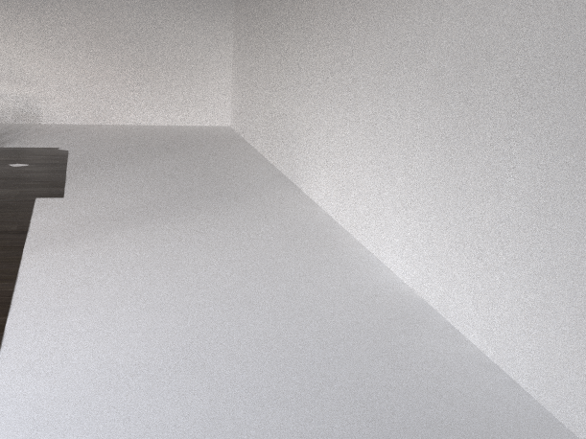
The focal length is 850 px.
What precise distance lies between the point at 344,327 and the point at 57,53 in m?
6.42

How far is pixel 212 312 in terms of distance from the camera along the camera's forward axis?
3.99 meters

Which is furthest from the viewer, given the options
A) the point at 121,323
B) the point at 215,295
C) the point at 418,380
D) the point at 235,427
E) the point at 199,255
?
the point at 199,255

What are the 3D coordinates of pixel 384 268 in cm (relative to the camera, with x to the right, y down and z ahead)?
(51, 27, 481)

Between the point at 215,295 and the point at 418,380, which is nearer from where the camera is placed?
the point at 418,380

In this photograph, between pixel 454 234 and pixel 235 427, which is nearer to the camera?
pixel 235 427

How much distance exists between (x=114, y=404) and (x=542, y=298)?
1625 mm

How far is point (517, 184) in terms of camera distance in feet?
11.2

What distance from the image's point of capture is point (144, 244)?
4999mm

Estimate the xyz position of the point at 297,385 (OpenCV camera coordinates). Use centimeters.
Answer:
(2, 64, 330)

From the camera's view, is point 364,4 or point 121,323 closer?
point 121,323

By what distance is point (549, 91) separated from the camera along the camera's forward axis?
3.18 meters

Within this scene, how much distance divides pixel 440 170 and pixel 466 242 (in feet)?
1.41

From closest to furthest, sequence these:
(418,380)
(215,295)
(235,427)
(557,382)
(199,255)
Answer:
1. (235,427)
2. (557,382)
3. (418,380)
4. (215,295)
5. (199,255)

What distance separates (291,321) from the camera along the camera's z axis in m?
3.95

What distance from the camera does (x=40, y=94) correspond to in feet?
30.4

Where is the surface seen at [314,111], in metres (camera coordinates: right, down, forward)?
(0.16, -0.80, 6.31)

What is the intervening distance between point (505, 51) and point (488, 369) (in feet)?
4.26

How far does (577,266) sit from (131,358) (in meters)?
1.73

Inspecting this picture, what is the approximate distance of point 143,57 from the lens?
30.9ft

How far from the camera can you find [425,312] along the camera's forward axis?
13.7 feet

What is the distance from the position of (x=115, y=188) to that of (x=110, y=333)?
287 centimetres

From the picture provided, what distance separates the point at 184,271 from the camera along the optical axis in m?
4.56
